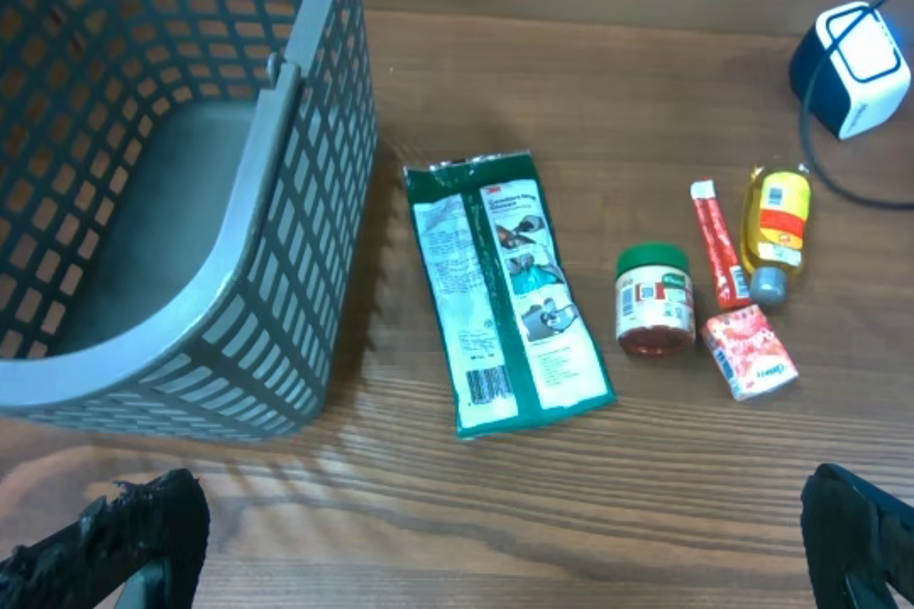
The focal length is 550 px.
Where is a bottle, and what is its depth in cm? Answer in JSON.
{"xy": [777, 193], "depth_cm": 54.0}
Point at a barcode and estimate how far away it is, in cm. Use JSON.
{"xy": [488, 381], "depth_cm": 47.4}
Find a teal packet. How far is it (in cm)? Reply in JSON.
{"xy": [522, 352], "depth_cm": 48.8}
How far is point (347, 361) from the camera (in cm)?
49.7
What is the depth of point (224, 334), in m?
0.256
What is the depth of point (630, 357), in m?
0.506
